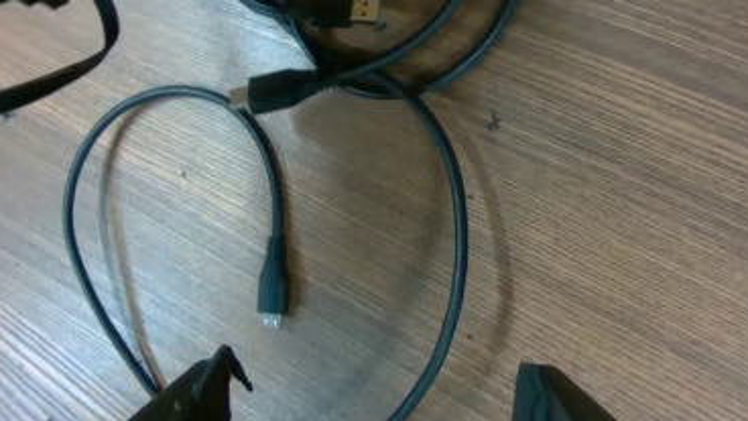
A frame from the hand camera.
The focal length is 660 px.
Prompt: Is the target, the small plug @ (273,287), left or right of where the fingers are?
Response: Left for the small plug @ (273,287).

Prompt: Shift the hand to face the gold-tipped plug @ (370,7): how much over and up or down?
Response: Go 6 millimeters to the left and 3 millimeters up.

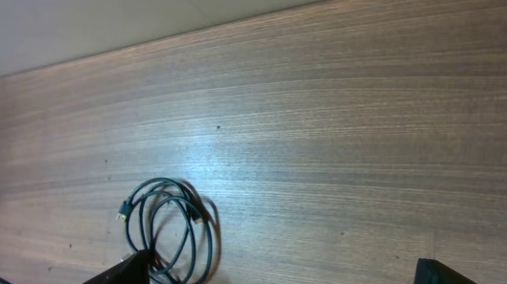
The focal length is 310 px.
Prompt: Is the target, the coil @ (174,231), left or right of where the fingers are?
Response: Left for the coil @ (174,231).

